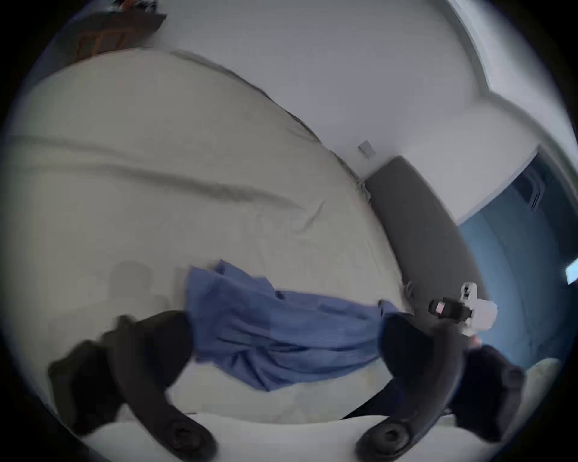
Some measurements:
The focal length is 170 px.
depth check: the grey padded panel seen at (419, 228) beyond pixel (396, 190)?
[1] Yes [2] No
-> [2]
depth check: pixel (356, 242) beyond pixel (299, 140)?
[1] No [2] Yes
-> [1]
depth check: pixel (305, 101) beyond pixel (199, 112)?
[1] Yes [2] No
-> [1]
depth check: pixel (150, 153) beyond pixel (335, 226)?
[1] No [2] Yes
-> [1]
